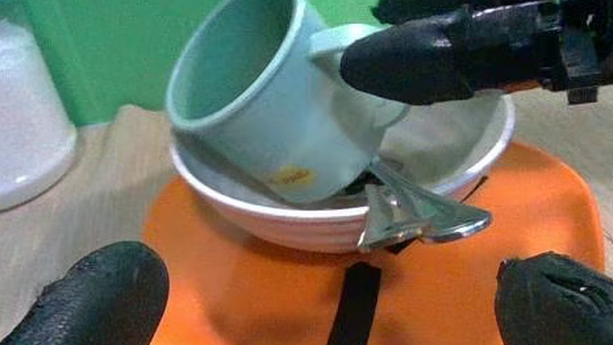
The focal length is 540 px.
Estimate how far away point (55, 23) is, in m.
0.374
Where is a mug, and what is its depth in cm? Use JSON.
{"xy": [257, 91], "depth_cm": 21.2}
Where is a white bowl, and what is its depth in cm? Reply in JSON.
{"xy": [445, 144], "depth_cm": 26.9}
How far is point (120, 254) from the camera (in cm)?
8.8
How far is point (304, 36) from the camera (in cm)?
21.0
